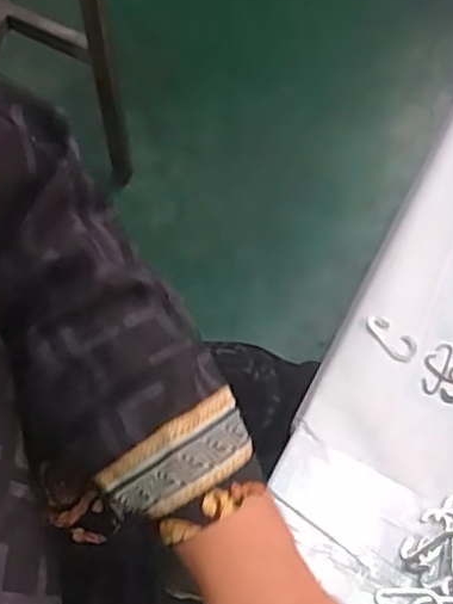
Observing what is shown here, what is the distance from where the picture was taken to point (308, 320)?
134.0 centimetres

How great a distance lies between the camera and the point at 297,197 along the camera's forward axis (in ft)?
4.87

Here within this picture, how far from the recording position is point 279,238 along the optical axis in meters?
1.42

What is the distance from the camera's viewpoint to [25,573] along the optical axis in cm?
30.8

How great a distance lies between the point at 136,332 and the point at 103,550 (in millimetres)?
241

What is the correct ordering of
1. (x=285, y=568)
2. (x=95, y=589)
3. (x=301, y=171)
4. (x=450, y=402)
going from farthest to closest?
(x=301, y=171) → (x=95, y=589) → (x=450, y=402) → (x=285, y=568)

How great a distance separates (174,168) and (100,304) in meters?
1.24

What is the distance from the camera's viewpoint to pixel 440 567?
386mm

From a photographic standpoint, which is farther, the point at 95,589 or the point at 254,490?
the point at 95,589

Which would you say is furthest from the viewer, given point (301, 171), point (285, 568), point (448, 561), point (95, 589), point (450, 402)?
point (301, 171)

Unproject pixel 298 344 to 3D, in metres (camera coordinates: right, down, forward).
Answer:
(0.140, 0.083, 1.342)

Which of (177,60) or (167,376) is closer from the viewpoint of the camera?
(167,376)

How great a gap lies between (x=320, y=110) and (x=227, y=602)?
4.752ft

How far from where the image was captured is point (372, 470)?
0.41 m

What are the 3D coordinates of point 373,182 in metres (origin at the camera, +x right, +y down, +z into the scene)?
(0.306, -0.246, 1.465)

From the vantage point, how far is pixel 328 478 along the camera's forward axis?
1.349ft

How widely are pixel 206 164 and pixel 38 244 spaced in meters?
1.26

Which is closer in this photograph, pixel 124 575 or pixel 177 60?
pixel 124 575

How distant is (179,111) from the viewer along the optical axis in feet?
5.23

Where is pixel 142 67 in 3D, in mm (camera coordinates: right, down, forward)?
(-188, -523, 1610)

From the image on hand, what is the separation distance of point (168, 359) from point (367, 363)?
0.16 metres

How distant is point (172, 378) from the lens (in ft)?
1.09

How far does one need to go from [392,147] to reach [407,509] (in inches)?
47.13
